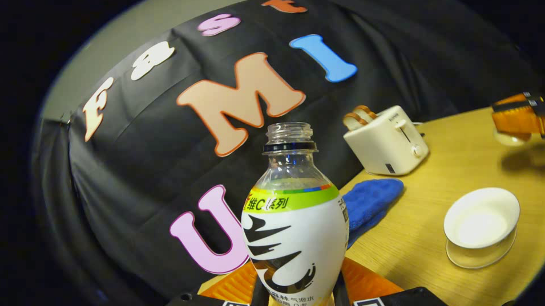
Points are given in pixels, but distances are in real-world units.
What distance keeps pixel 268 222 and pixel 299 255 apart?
0.022 m

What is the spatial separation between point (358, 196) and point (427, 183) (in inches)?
6.44

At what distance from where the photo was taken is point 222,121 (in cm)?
59.8

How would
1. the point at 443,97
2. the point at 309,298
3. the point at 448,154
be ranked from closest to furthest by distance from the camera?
the point at 309,298 < the point at 448,154 < the point at 443,97

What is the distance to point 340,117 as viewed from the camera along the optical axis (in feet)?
2.112

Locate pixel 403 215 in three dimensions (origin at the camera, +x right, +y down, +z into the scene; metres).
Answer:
(0.234, 0.123, 0.249)

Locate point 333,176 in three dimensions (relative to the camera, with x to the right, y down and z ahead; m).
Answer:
(0.224, 0.098, 0.638)

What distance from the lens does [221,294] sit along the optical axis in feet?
0.222

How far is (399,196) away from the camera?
0.314 metres

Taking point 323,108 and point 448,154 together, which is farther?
point 323,108

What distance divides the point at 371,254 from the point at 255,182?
47.0 cm

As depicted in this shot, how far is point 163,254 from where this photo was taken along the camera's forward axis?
53.9 cm

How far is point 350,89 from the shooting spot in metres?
0.643

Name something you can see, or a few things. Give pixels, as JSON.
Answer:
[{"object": "water bottle", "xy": [294, 236]}]

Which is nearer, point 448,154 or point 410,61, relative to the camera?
point 448,154

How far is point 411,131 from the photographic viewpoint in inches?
14.70

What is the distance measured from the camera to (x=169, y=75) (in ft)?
2.031

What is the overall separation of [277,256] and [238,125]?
57.6cm
